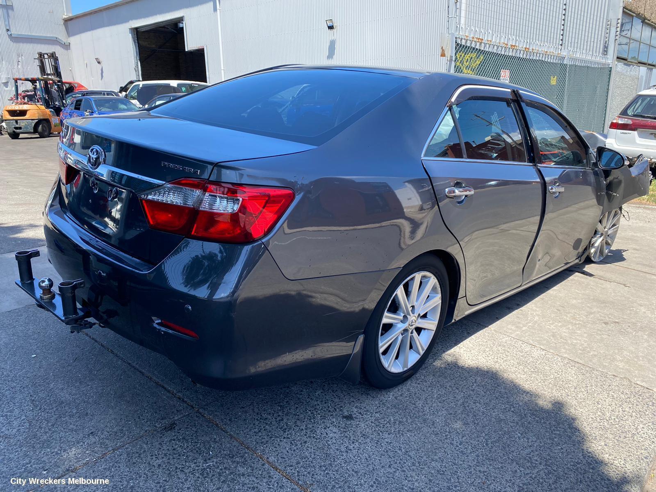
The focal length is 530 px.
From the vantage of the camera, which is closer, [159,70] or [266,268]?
[266,268]

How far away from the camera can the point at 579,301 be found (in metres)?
4.40

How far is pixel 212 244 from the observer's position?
2002 mm

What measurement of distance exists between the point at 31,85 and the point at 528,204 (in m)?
29.5

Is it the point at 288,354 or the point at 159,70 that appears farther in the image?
the point at 159,70

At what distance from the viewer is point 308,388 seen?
291 centimetres

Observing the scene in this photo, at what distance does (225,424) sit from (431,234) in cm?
137

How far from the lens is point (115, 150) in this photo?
90.3 inches

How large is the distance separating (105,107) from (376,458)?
15.8m

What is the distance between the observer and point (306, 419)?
262 cm

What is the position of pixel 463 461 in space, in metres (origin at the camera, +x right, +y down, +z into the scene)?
(0.61, 0.96, 2.37)

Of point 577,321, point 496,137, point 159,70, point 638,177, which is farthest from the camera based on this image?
point 159,70

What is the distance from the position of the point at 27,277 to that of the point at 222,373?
54.6 inches

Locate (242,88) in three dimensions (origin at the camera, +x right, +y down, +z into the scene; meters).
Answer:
(-0.51, -0.95, 3.19)

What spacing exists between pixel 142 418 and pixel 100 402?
278 millimetres

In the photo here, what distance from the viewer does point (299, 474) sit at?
2236 mm

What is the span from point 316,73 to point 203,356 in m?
1.90

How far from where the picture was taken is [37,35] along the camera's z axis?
1282 inches

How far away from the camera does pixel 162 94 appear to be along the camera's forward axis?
18.3 m

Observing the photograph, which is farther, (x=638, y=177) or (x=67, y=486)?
(x=638, y=177)

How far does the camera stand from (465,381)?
9.97 feet

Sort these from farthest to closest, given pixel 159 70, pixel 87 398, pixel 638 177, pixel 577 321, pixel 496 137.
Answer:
1. pixel 159 70
2. pixel 638 177
3. pixel 577 321
4. pixel 496 137
5. pixel 87 398

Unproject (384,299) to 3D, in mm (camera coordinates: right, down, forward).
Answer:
(270, 256, 2541)
